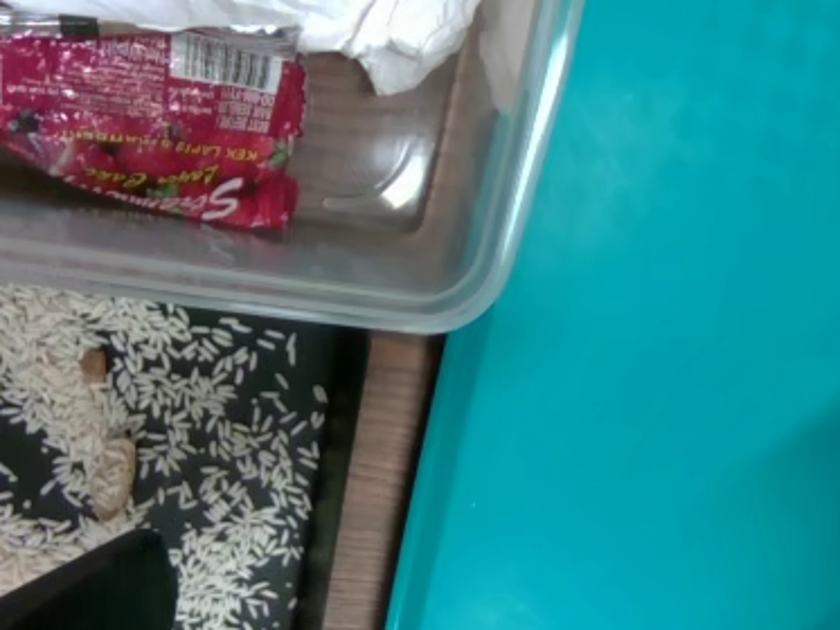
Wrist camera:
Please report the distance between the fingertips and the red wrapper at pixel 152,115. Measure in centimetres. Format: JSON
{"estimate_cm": 19.9}
